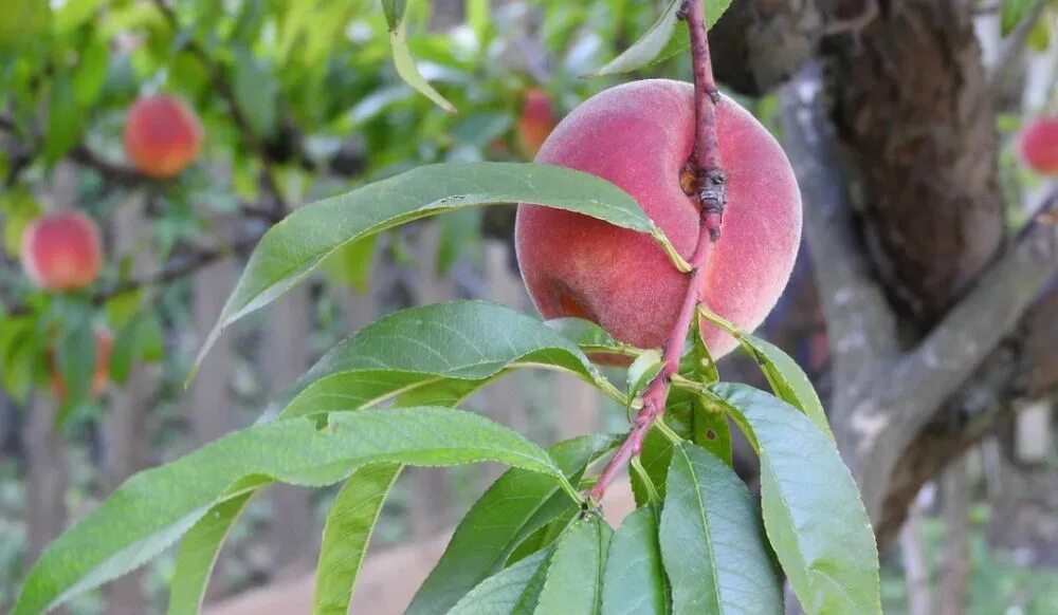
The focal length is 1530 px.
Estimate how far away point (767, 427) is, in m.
0.34
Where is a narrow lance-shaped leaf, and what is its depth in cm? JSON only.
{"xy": [412, 205], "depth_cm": 34.5}
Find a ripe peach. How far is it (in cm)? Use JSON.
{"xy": [651, 174], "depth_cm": 37.3}
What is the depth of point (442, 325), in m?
0.35
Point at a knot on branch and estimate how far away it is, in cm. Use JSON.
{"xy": [712, 200], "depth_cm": 36.6}
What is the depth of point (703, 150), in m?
0.37
